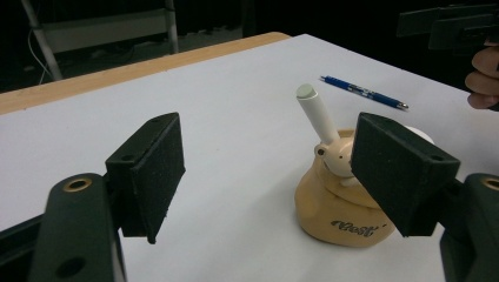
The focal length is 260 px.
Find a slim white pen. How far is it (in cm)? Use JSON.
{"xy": [307, 96], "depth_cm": 15.3}
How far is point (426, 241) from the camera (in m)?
0.226
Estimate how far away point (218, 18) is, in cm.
252.1
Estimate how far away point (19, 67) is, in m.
1.451
